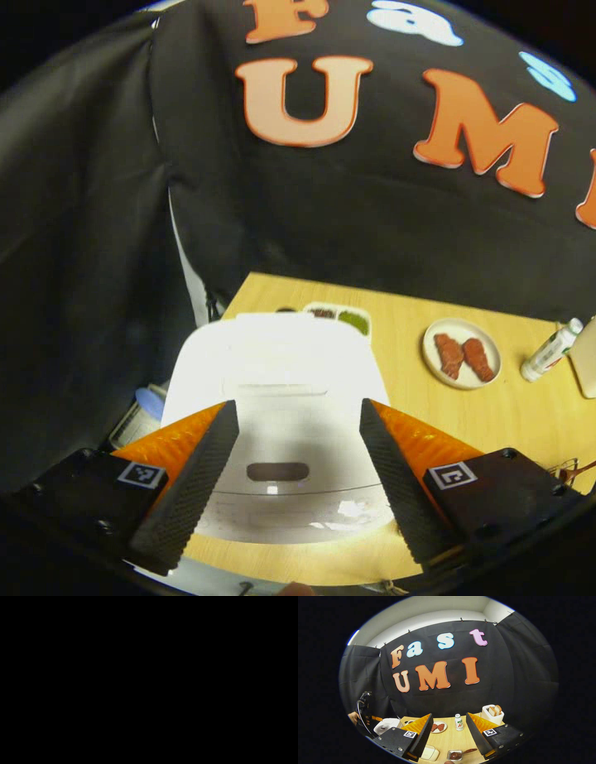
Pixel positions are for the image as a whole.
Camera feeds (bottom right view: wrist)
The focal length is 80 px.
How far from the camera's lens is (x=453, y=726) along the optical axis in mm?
587

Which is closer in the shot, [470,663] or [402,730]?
[402,730]

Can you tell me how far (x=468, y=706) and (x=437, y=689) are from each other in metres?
0.43

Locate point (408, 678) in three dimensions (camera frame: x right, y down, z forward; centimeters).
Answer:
(-48.7, -4.8, 85.2)

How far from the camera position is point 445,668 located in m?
0.79

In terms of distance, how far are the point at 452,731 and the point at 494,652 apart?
1.05 metres

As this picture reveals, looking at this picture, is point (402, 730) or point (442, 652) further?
point (442, 652)

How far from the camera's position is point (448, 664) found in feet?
2.55

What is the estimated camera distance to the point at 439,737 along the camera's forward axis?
443 millimetres

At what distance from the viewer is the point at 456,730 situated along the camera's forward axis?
524mm

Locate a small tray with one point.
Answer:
[455, 755]

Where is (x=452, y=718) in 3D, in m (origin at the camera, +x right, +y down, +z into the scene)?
(0.055, 0.469, 0.756)

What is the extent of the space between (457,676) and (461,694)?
0.23 meters

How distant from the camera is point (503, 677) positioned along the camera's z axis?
72.1 cm

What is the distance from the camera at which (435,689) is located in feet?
2.73

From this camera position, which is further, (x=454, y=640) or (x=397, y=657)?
(x=397, y=657)

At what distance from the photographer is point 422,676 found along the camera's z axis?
81.8 cm

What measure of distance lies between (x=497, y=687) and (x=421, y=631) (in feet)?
4.22
